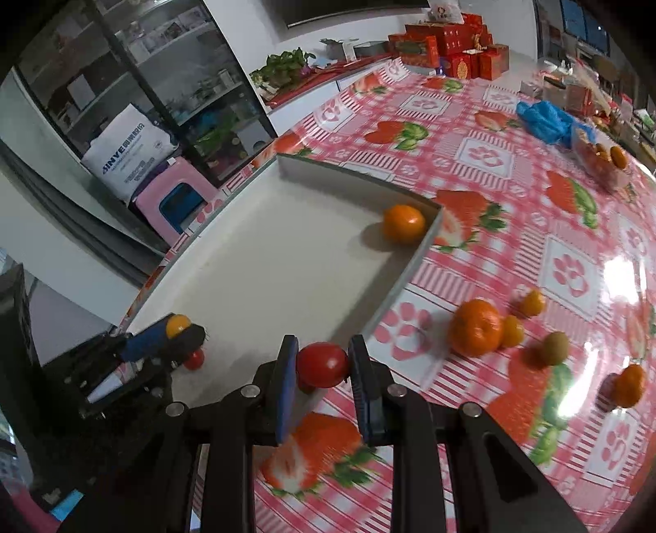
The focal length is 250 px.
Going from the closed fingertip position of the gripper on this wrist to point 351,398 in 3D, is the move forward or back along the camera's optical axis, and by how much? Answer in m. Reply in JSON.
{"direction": "forward", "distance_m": 0.041}

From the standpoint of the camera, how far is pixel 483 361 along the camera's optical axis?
0.150 meters

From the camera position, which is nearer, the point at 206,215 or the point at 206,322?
the point at 206,322

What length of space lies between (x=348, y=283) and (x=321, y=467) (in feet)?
0.492

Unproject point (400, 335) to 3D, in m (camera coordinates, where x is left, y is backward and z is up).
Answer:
(-0.060, -0.180, -0.041)

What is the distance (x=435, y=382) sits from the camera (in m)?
0.155

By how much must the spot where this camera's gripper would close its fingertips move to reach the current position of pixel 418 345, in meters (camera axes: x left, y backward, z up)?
(-0.071, -0.043, -0.012)

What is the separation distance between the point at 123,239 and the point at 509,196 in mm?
1198

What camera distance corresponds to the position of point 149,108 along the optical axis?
789mm

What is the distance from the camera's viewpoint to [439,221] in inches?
7.18

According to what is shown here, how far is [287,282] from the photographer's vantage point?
0.229 meters

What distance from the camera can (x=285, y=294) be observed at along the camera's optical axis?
0.732 ft

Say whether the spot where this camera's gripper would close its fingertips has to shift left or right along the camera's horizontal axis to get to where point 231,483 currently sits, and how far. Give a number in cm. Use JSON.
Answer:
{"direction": "left", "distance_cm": 2.2}

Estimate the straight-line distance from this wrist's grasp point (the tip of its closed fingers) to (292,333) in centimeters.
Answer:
7.9

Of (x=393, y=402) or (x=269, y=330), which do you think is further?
(x=269, y=330)

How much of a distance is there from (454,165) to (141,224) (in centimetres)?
141.4

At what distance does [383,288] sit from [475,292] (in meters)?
0.078

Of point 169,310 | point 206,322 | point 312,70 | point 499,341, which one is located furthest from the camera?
point 312,70

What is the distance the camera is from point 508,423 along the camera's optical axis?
120 millimetres

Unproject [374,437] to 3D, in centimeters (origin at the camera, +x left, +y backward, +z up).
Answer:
(-1.6, -6.5, -4.8)

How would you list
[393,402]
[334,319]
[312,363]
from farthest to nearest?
[334,319] → [312,363] → [393,402]

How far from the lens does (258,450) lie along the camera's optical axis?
0.529 feet

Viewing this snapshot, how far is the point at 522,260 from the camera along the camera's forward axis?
0.562 feet

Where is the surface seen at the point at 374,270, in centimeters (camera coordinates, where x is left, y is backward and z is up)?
(-4.4, -21.0, 0.8)

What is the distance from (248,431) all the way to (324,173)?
0.253m

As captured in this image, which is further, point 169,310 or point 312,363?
point 169,310

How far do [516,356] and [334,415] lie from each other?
0.145 metres
